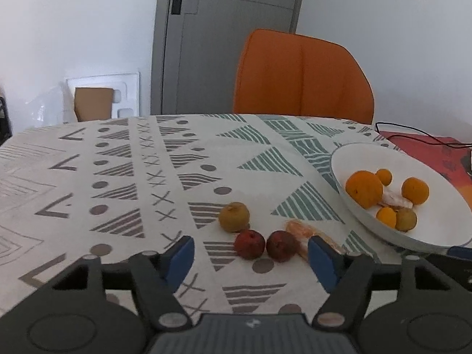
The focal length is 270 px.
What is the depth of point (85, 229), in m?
0.201
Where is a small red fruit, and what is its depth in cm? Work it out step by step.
Pixel: (250, 243)
Edge pixels: (243, 258), (256, 231)
Apparent span = sqrt((256 - 243)**2 + (258 - 231)**2) = 30 px
Physical span ~ 2.4 cm
Depth = focal length * physical span / apparent span = 270 * 2.4 / 30 = 21.6 cm
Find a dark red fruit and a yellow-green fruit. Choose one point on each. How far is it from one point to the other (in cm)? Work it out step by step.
Dark red fruit: at (282, 245), depth ~ 21.0 cm
Yellow-green fruit: at (234, 217), depth ~ 22.9 cm
Difference in the image plane ~ 4.5 cm
Depth difference = 22.9 - 21.0 = 1.9 cm
Total distance = sqrt(difference in the image plane**2 + depth difference**2) = sqrt(4.5**2 + 1.9**2) = 4.9 cm
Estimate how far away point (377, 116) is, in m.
1.079
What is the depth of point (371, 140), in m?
0.472
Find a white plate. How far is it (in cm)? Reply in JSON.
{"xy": [445, 223], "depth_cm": 27.1}
